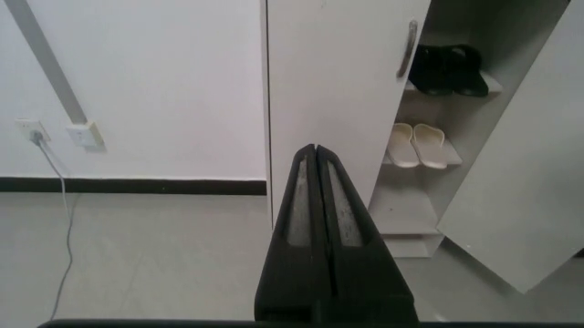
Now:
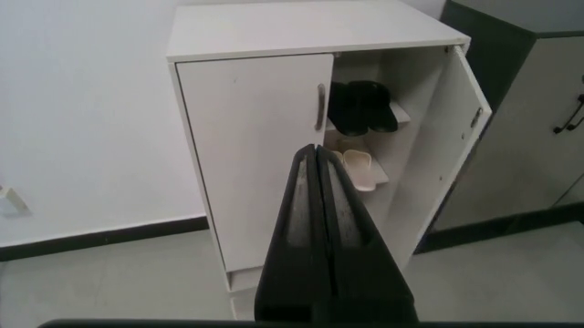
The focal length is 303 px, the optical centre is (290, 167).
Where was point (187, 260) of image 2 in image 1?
[235, 219]
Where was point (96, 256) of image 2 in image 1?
[153, 202]
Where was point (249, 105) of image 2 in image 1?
[331, 37]
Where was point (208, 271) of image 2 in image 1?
[254, 233]
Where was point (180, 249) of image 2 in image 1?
[230, 208]
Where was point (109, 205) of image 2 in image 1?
[171, 155]
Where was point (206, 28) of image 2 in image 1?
out of view
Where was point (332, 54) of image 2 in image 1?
out of view
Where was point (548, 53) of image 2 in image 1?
out of view
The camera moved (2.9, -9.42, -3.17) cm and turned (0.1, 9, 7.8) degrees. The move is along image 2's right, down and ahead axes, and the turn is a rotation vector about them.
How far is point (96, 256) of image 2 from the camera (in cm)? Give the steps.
In image 1: (153, 202)
Lens distortion: small
Corrected for the turn = (153, 202) rotated by (-0.1, -9, -7.8) degrees = (98, 229)
Parallax in y = 229 - 256 = -27 px
Pixels from centre = 229 - 167 = 62 px
Depth = (focal length · move down - pixels from centre · move ahead) / parallax = (303 · (-9.42) - 62 · (-3.17)) / (-27) = (-2854.26 - (-196.54)) / (-27) = -2657.72 / (-27) = 98.4 cm
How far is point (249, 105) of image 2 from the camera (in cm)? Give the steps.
In image 1: (331, 37)
Lens distortion: small
Corrected for the turn = (331, 37) rotated by (-0.1, -9, -7.8) degrees = (265, 37)
Parallax in y = 37 - 105 = -68 px
Pixels from centre = 37 - 167 = -130 px
Depth = (focal length · move down - pixels from centre · move ahead) / parallax = (303 · (-9.42) - (-130) · (-3.17)) / (-68) = (-2854.26 - 412.1) / (-68) = -3266.36 / (-68) = 48.0 cm
